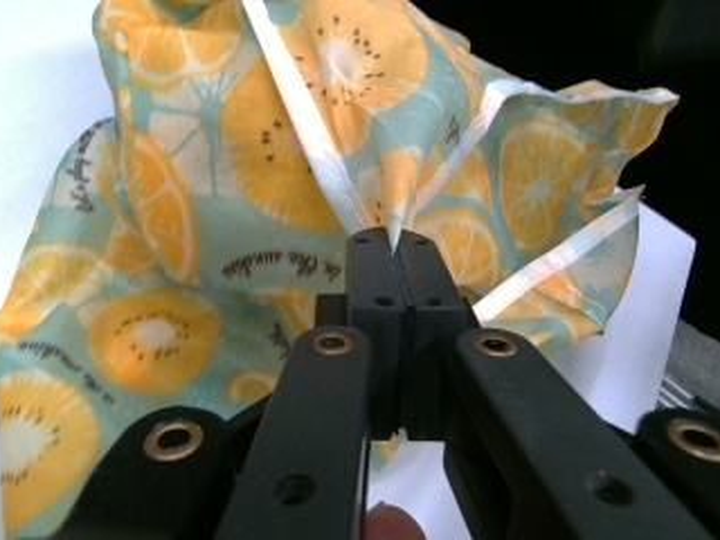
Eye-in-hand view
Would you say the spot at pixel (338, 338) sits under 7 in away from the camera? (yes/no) Yes.
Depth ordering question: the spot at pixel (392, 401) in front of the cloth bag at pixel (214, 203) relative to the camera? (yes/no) Yes.
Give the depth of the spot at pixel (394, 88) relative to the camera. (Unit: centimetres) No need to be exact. Maybe 13 cm.
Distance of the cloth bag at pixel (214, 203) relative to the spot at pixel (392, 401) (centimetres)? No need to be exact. They're about 9 cm apart.
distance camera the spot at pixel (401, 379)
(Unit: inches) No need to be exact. It's roughly 3 in from the lens.
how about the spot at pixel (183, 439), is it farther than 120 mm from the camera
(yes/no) No.
